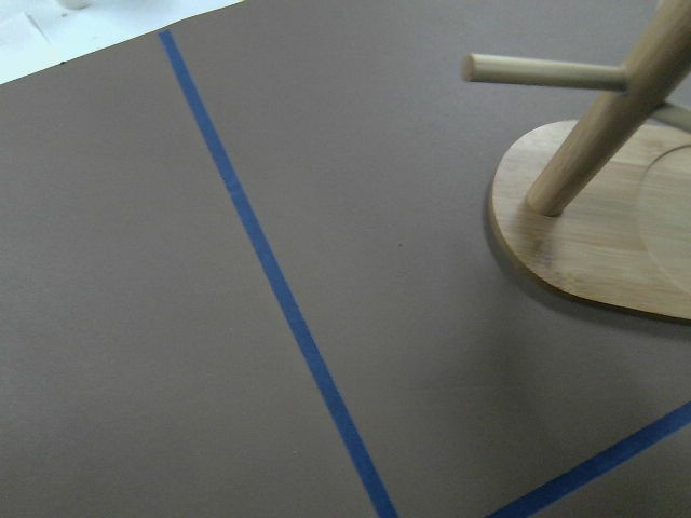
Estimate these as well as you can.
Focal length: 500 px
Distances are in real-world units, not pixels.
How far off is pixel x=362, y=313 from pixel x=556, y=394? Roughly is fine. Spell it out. one hundred twenty-one millimetres
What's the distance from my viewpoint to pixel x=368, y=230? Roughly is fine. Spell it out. three hundred twenty-four millimetres
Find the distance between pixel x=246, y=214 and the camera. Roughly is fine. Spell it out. three hundred twenty-seven millimetres
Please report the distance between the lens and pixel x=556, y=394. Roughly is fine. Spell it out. two hundred eighty-eight millimetres
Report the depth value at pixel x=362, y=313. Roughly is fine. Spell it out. three hundred five millimetres
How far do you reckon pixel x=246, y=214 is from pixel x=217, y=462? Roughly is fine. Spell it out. one hundred fifty-one millimetres
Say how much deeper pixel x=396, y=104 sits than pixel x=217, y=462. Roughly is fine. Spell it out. eighty-four millimetres
